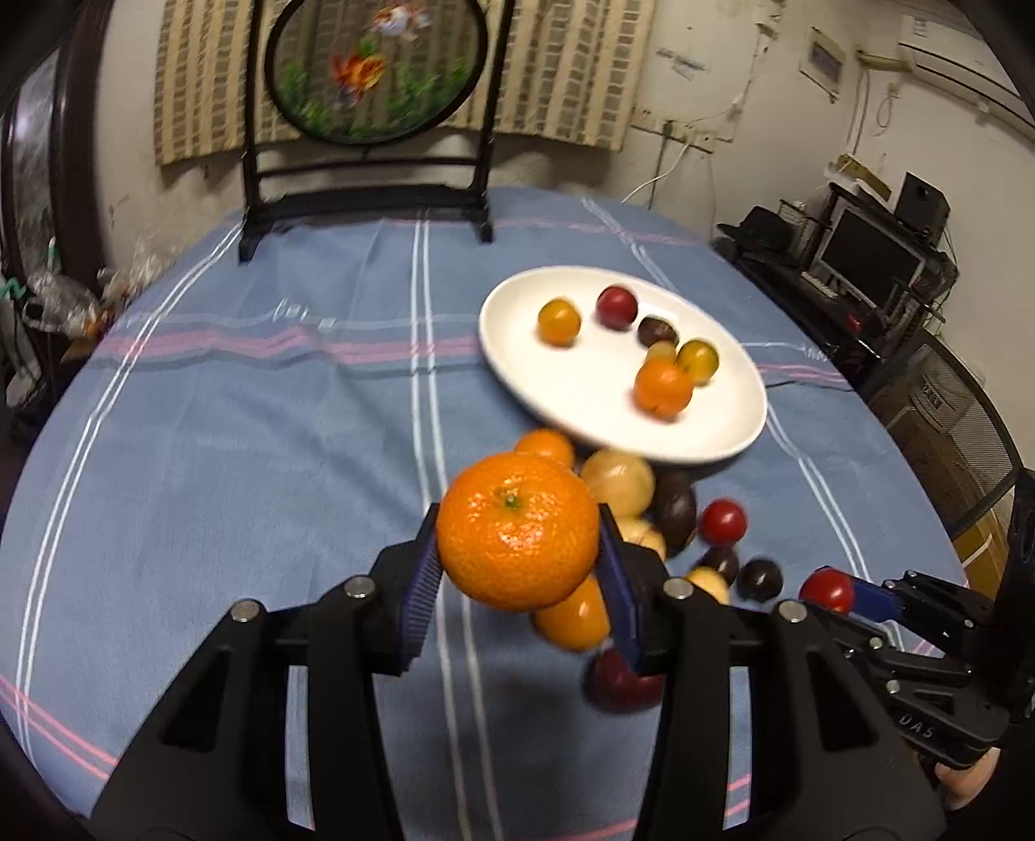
- Would `dist(the large orange mandarin @ (519, 524)) > dist(the red apple @ (616, 305))` evaluate to true, with dist measured from the camera?
[1] yes [2] no
- [2]
- Advising a photographer using on-camera flash on two matching objects: which risks being underexposed, the large orange mandarin @ (519, 524) or the red apple @ (616, 305)?
[1] the large orange mandarin [2] the red apple
- [2]
